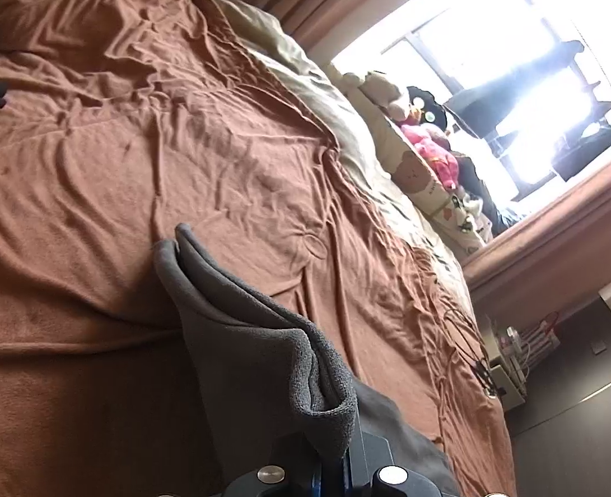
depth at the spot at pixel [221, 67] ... 85 centimeters
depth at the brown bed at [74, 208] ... 32 centimeters
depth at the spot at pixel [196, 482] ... 23 centimeters
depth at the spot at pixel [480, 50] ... 188 centimeters
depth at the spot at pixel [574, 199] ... 147 centimeters
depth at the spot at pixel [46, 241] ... 27 centimeters
